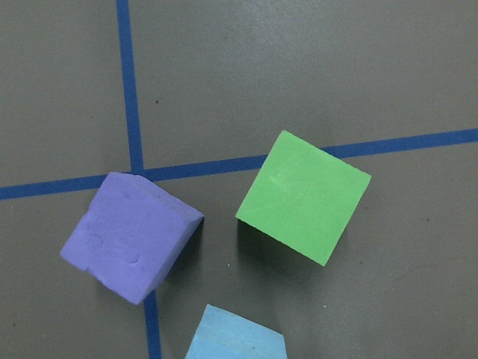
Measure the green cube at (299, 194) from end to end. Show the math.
Physical span ≈ 5.9 cm
Opposite edges: (258, 173), (348, 221)
Apparent span = sqrt((348 - 258)^2 + (221 - 173)^2) = 102 px
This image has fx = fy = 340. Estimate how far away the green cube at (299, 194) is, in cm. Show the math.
Distance = focal length * physical span / apparent span = 340 * 5.9 / 102 = 19.7 cm
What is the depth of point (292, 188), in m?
0.204
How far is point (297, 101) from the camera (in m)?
0.266
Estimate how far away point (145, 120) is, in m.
0.271
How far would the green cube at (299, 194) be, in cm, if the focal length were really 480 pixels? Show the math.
Distance = focal length * physical span / apparent span = 480 * 5.9 / 102 = 27.8 cm
